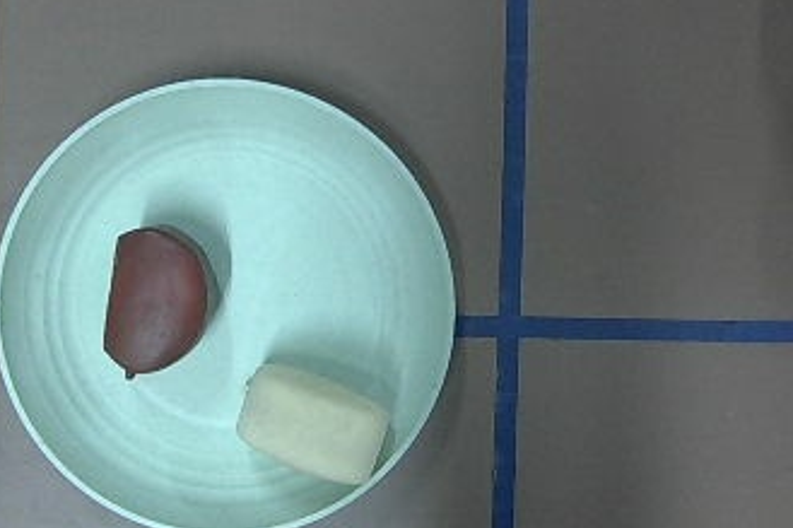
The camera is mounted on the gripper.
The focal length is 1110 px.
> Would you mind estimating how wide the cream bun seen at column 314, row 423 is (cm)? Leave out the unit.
3.9
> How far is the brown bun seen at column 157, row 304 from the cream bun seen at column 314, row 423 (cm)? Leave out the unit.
8.2
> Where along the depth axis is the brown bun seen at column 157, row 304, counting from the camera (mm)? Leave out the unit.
468
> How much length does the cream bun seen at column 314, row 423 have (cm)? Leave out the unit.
6.2
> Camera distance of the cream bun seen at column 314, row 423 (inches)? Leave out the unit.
18.2
